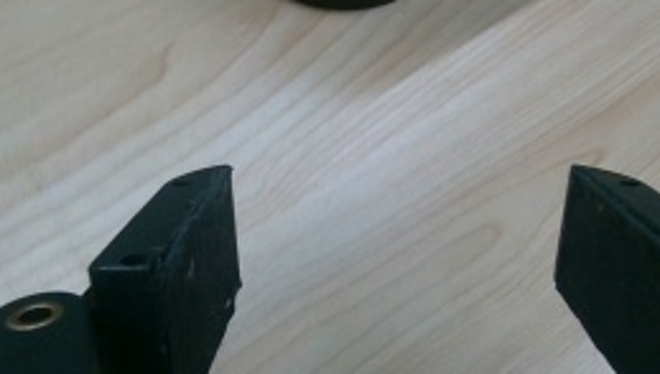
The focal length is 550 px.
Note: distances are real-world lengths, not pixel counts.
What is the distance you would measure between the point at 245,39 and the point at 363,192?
83 millimetres

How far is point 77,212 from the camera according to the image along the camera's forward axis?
19.1 cm

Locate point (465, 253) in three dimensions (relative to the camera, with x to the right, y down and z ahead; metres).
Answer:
(0.045, 0.022, 0.178)

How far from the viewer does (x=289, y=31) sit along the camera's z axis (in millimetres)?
225

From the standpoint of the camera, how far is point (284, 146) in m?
0.200

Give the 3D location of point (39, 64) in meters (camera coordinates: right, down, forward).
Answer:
(-0.112, -0.047, 0.222)

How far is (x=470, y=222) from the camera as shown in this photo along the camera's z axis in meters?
0.183

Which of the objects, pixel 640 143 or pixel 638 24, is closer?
pixel 640 143

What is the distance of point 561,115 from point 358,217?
0.281 feet

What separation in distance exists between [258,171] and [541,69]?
0.115 meters

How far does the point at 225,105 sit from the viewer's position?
8.24 inches

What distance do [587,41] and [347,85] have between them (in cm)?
9.7

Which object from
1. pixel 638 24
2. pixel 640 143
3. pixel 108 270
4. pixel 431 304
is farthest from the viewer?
pixel 638 24

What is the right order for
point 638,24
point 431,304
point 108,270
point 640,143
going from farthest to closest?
point 638,24
point 640,143
point 431,304
point 108,270

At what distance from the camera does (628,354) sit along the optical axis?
8.2 centimetres

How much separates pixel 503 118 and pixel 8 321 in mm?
172

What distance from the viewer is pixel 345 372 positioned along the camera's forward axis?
0.161 m

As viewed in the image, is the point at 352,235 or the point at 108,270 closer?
the point at 108,270

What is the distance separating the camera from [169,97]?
0.212 m

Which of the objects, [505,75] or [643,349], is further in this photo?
[505,75]

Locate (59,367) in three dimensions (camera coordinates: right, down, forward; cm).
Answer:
(-3.1, 2.1, 6.3)

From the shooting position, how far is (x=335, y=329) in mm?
168
